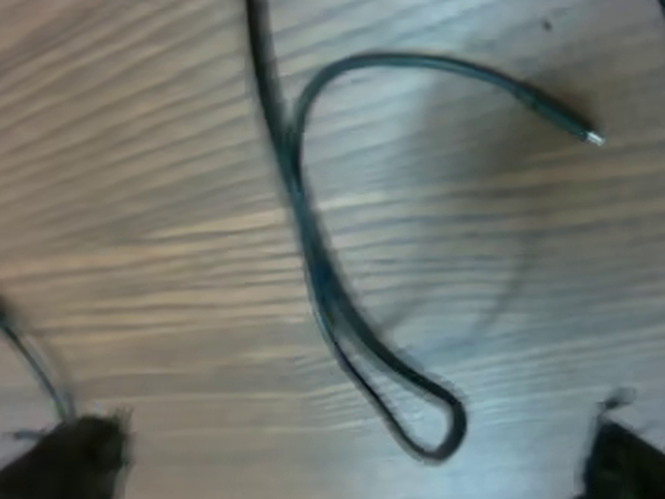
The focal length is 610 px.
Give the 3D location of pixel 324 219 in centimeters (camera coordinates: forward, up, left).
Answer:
(26.3, 1.3, 0.3)

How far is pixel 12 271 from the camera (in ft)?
1.054

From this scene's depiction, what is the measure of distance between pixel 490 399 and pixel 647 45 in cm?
15.9

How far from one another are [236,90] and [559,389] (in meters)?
0.188

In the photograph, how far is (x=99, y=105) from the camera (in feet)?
0.897

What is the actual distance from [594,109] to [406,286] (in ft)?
0.343

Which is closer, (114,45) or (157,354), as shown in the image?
(114,45)

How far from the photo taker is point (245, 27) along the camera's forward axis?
243 millimetres

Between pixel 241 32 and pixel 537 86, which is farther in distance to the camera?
pixel 241 32

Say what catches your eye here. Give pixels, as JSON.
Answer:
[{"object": "folded cord", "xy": [324, 298]}]

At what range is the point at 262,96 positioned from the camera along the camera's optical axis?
251 mm

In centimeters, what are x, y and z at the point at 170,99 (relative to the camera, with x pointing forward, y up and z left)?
(26.3, 6.5, 7.0)

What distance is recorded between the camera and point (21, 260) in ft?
1.041

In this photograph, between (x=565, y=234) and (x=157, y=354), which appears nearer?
(x=565, y=234)

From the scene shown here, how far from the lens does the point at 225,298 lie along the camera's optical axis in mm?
291

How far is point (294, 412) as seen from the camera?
30.3cm

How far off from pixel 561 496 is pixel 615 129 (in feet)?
0.556

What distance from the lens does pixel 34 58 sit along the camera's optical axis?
0.274 metres
